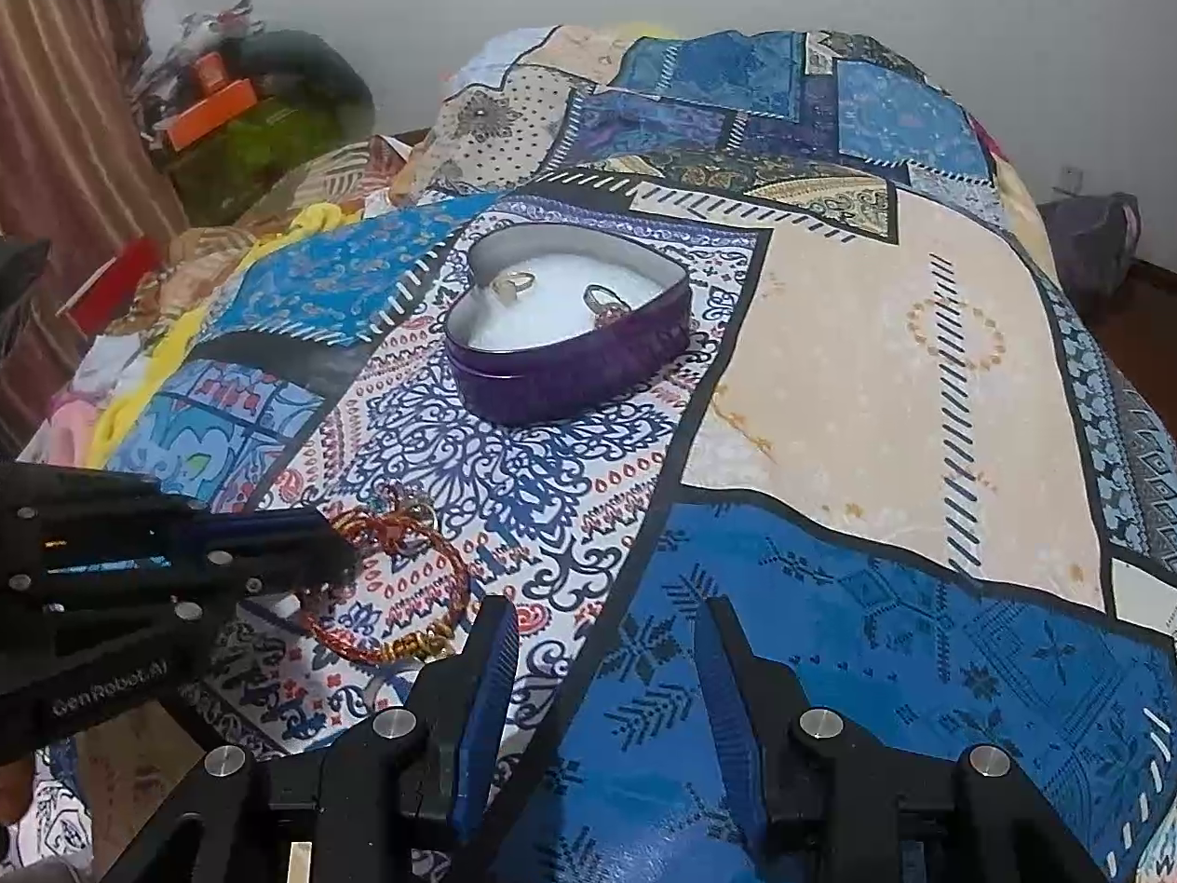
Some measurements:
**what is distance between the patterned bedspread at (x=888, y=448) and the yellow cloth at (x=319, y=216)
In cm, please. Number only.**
75

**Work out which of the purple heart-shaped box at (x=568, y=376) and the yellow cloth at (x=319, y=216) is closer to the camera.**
purple heart-shaped box

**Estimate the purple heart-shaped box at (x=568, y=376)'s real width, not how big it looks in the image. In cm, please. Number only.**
10

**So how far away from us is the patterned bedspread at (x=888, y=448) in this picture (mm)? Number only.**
196

